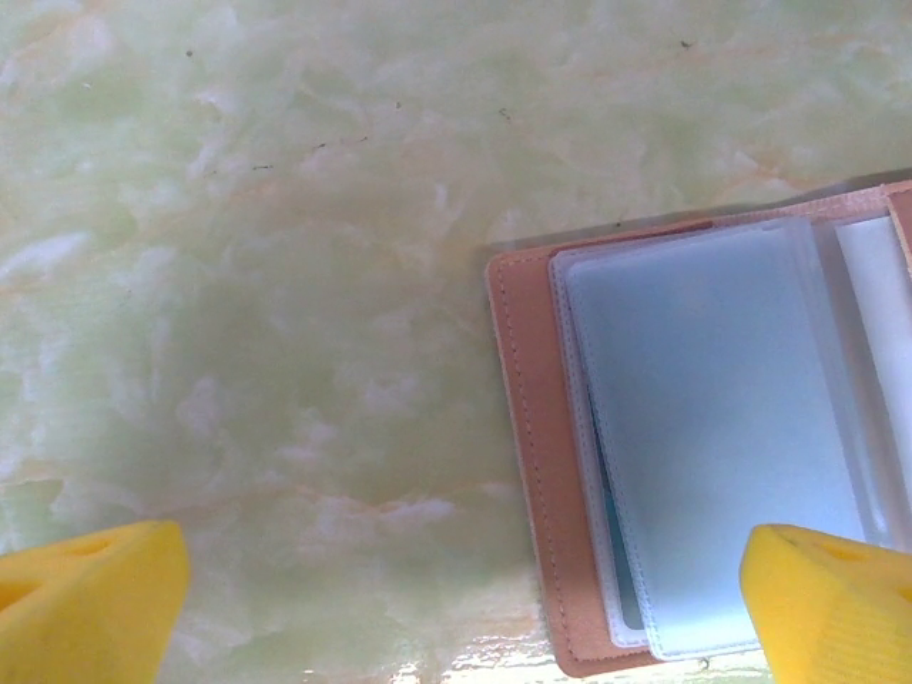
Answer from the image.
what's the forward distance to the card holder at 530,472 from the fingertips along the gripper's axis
0.039 m from the fingertips.
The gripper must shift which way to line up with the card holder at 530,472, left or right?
Right for the card holder at 530,472.
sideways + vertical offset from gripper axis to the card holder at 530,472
You'd move 0.017 m to the right and 0.025 m down.
